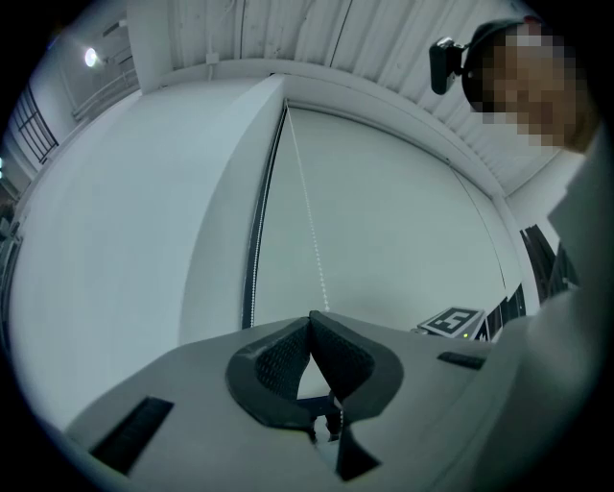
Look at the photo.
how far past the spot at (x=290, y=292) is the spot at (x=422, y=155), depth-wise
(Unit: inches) 23.4 in
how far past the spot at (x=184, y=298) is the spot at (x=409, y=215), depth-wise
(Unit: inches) 15.8 in
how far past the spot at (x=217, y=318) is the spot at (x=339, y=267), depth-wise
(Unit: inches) 7.3 in
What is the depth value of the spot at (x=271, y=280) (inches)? 12.3 in
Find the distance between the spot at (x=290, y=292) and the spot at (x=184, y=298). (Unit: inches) 8.9 in
